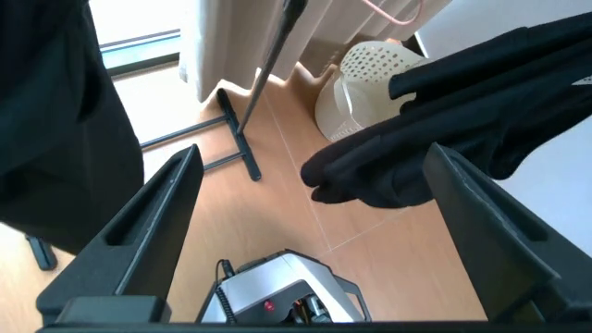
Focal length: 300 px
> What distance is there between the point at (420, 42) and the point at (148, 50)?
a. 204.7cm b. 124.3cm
b. 124.3cm
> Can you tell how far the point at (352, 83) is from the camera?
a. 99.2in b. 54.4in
b. 54.4in
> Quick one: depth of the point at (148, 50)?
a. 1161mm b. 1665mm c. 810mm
a. 1161mm
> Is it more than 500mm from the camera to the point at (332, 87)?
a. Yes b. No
a. Yes
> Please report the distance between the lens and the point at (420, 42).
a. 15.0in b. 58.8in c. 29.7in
b. 58.8in
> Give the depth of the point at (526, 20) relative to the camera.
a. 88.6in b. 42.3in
b. 42.3in
